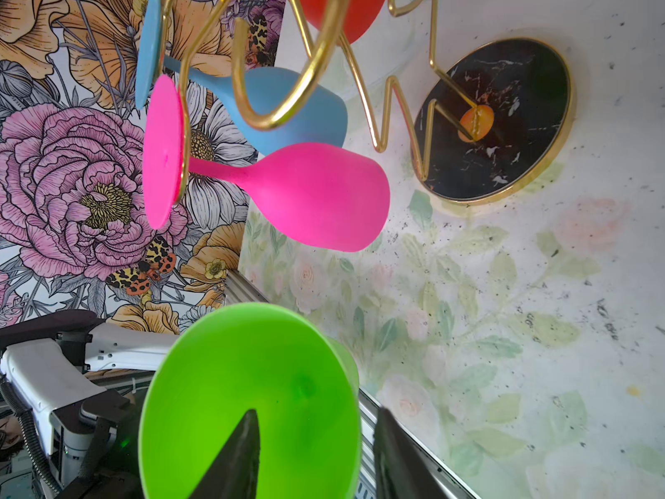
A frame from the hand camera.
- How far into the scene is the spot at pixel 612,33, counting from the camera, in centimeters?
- 26.3 cm.
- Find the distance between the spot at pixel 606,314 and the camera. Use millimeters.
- 246 mm.
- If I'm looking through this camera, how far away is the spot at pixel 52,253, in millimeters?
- 544 mm.
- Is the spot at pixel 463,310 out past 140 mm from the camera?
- Yep.
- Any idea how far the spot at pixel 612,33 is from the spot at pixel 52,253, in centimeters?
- 88.2 cm.
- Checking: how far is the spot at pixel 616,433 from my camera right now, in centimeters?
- 23.5 cm.
